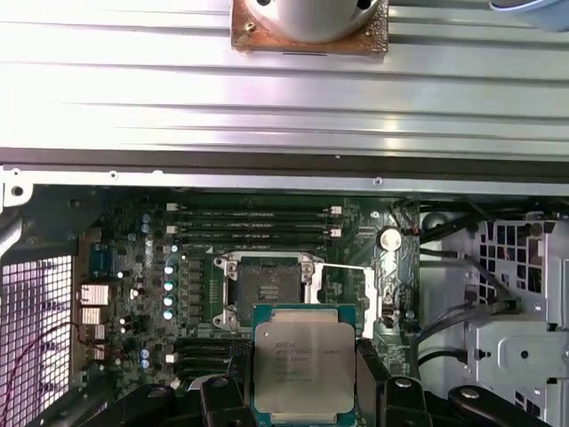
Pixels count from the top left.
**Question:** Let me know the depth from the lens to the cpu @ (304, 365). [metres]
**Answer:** 0.149 metres

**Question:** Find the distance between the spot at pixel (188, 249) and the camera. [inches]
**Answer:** 13.0 inches

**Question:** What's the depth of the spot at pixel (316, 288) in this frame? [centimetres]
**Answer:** 32.2 centimetres

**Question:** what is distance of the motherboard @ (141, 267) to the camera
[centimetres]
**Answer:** 32.8 centimetres

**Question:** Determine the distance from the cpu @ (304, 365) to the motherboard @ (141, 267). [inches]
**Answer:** 9.0 inches

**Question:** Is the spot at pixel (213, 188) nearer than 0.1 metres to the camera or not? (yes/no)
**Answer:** no

